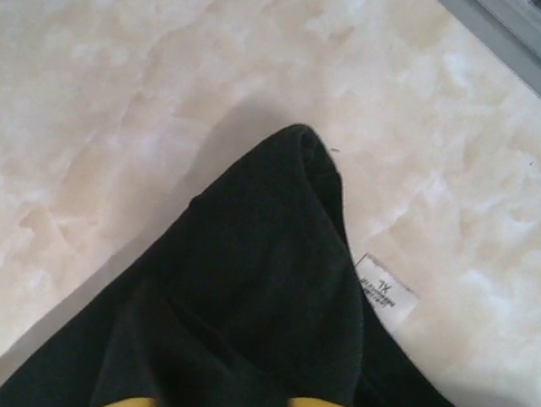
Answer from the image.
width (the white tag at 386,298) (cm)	1.6
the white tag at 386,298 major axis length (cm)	3.1
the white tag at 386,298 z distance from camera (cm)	19.2
